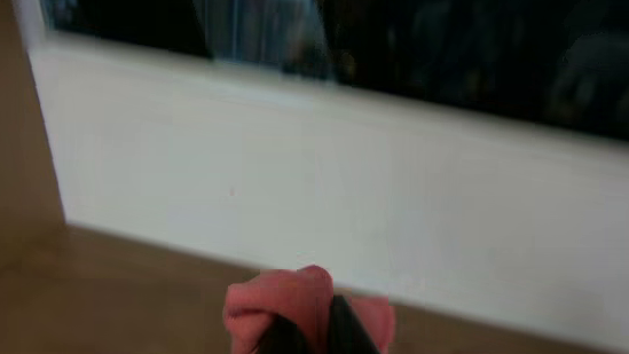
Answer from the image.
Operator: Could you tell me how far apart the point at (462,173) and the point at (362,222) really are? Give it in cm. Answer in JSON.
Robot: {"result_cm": 19.1}
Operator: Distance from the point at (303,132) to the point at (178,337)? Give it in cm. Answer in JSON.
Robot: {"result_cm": 39.3}
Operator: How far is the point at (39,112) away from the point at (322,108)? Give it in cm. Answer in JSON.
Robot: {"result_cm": 52.5}
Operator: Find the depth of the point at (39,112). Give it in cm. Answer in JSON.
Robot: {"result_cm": 68.3}
